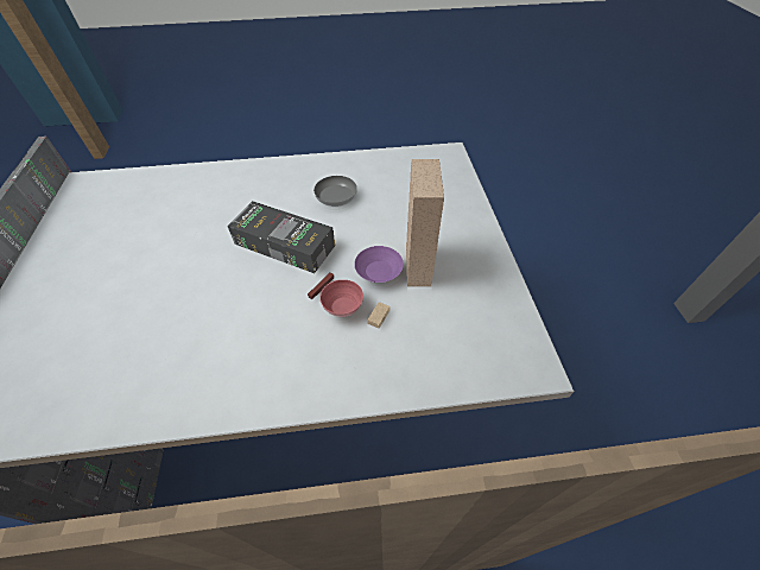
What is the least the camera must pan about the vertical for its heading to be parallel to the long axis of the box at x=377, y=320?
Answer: 27°
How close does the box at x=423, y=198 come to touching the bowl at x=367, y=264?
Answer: 0.9 centimetres
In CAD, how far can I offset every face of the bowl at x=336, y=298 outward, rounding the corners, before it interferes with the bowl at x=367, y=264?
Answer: 2.5 centimetres
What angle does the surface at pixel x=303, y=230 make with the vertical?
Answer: 90°
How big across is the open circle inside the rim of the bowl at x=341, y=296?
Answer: 8.6 centimetres
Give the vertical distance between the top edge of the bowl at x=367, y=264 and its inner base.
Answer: 2.5 centimetres
